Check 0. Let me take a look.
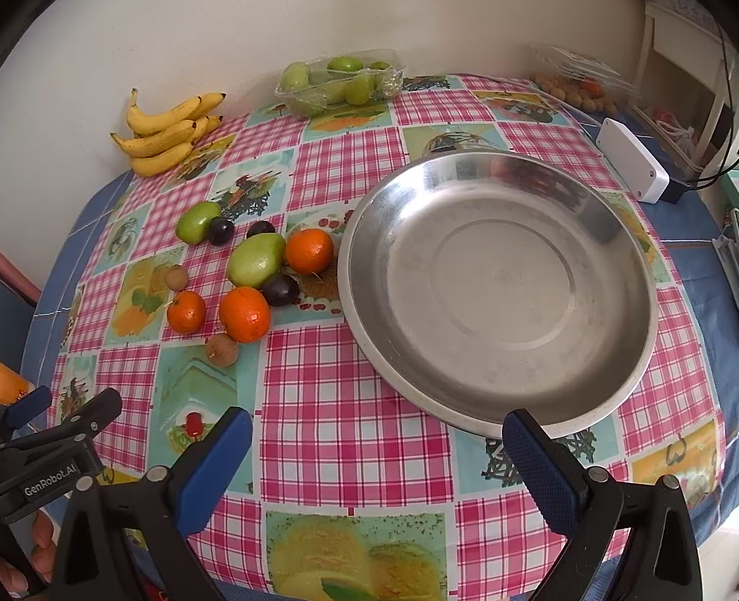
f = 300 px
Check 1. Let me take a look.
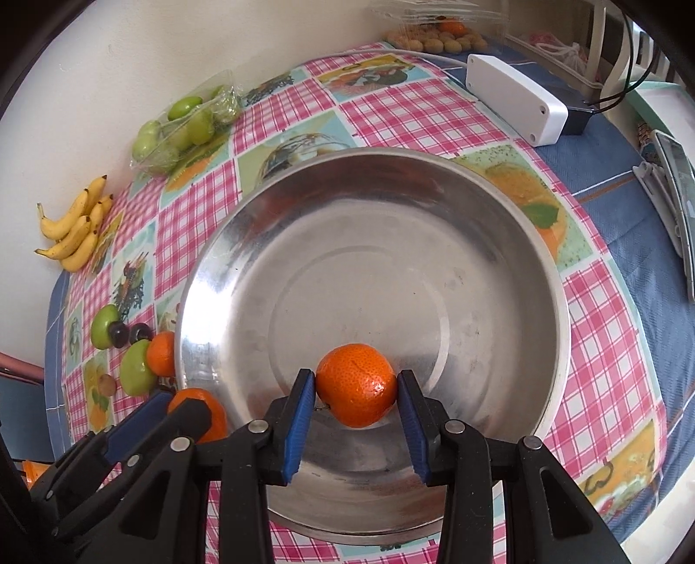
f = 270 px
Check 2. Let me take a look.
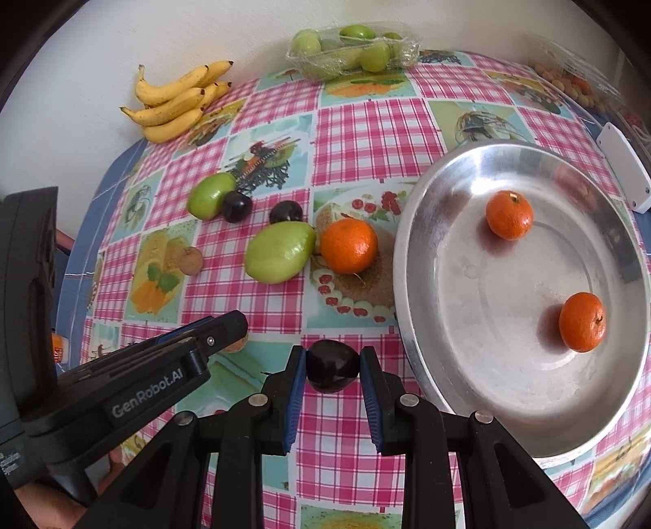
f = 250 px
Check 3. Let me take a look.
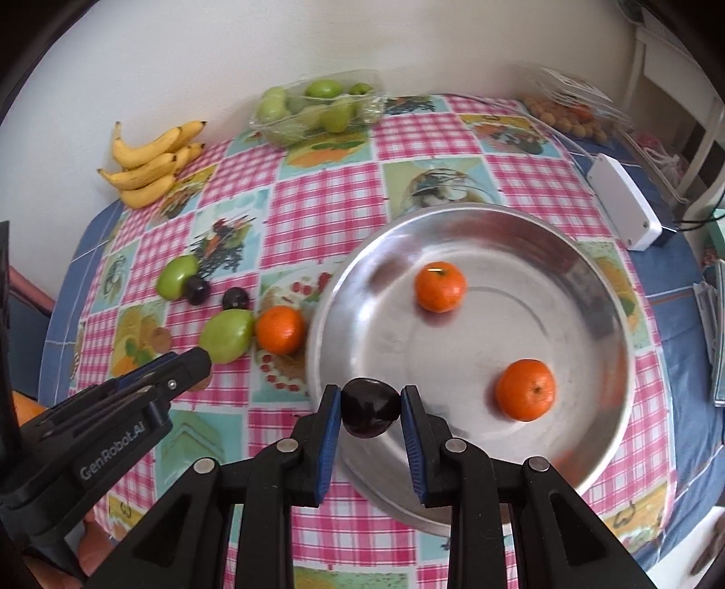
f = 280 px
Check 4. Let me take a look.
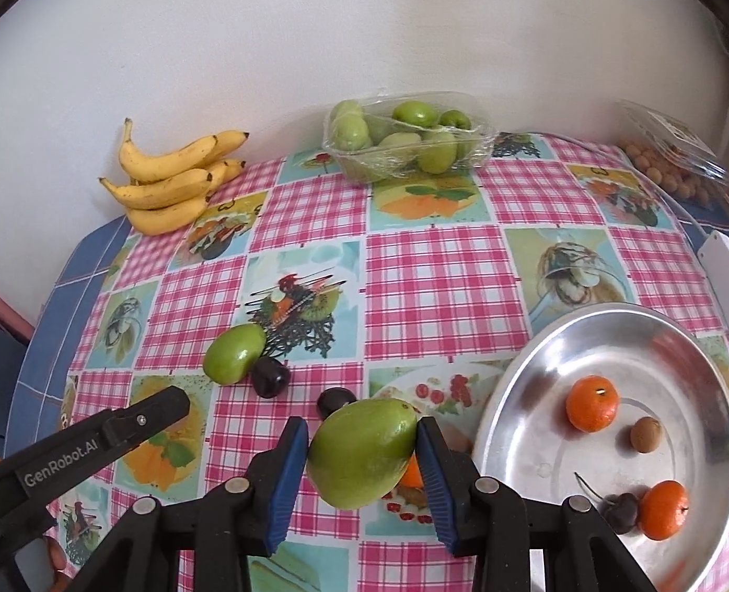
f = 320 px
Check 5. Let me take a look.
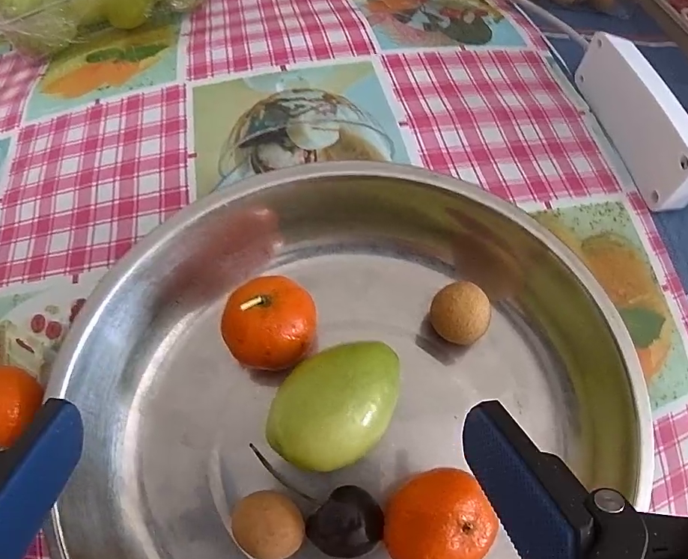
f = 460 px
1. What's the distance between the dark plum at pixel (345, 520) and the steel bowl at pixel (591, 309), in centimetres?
Roughly 12.5 centimetres.
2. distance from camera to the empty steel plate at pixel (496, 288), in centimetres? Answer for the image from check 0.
Roughly 20.6 centimetres from the viewpoint.
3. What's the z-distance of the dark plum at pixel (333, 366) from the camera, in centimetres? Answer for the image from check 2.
It's about 11.0 centimetres away.
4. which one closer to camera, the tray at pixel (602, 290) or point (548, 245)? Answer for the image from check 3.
The tray at pixel (602, 290) is nearer the lens.
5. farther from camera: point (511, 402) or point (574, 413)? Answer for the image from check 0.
Point (511, 402), I'd say.
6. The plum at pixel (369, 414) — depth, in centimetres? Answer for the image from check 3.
Estimated at 11.2 centimetres.
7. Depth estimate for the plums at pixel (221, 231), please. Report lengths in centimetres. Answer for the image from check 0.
26.5 centimetres, roughly.
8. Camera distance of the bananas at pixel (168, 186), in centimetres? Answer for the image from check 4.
35.6 centimetres or so.
